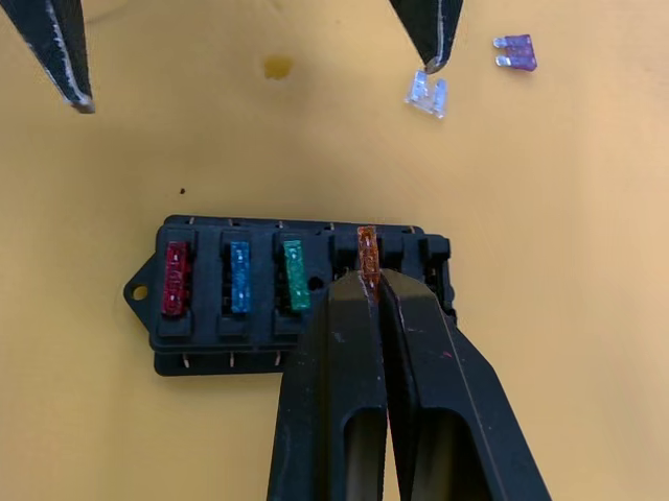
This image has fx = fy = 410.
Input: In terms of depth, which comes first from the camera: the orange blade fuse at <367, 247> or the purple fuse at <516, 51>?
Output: Going with the orange blade fuse.
